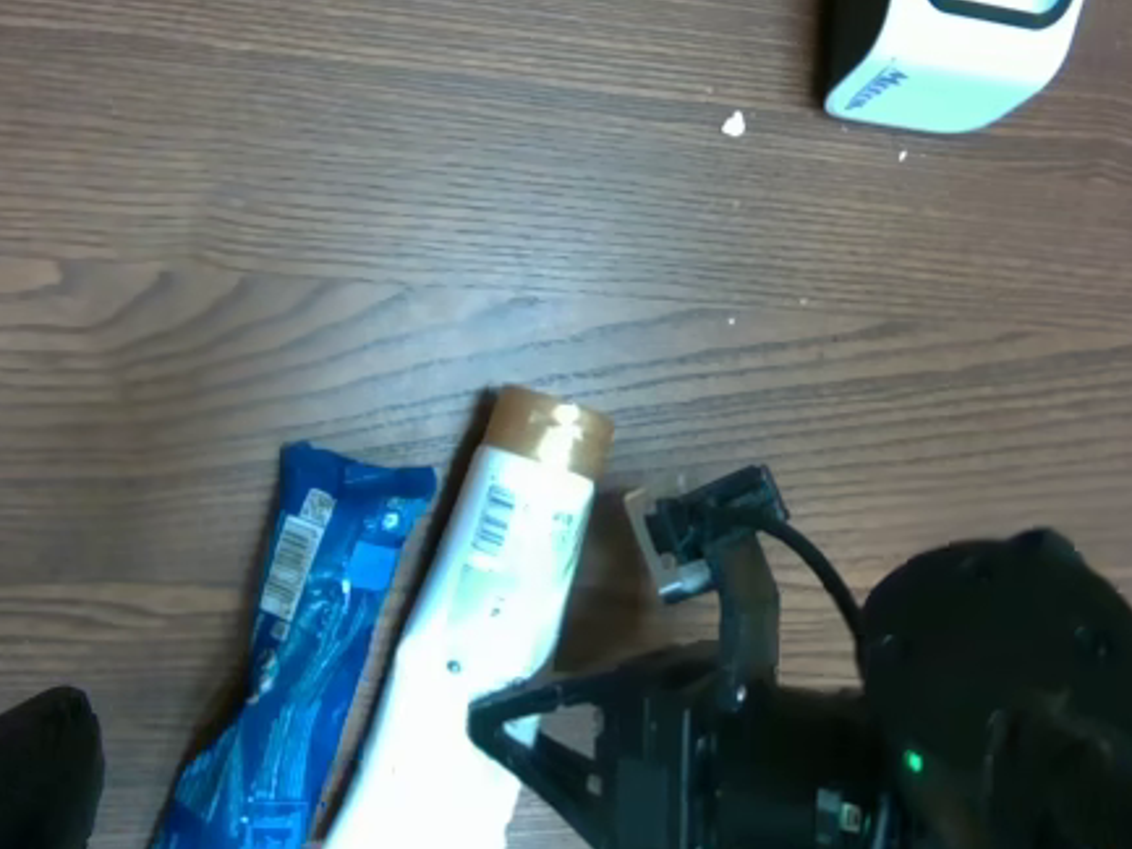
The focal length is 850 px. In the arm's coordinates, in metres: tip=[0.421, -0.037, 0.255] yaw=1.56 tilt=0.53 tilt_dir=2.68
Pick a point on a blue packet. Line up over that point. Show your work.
Blue packet: pixel (341, 568)
Going straight down, the gripper lands at: (378, 534)
Error right in the image ~ -0.013 m
Error up in the image ~ -0.013 m
Image right, in the arm's axes = (cos(yaw), sin(yaw)) = (cos(1.56), sin(1.56)) = (0.011, 1.000)
Image up, in the arm's axes = (-sin(yaw), cos(yaw)) = (-1.000, 0.011)
Move = error right * image right + error up * image up = -0.013 * (0.011, 1.000) + (-0.013) * (-1.000, 0.011) = (0.013, -0.013) m
Goal = tip + move = (0.421, -0.037) + (0.013, -0.013) = (0.434, -0.050) m
Distance to move = sqrt(0.013**2 + (-0.013)**2) = 0.018 m
Lined up before the move (within 0.02 m)? 0.018 < 0.02, so yes
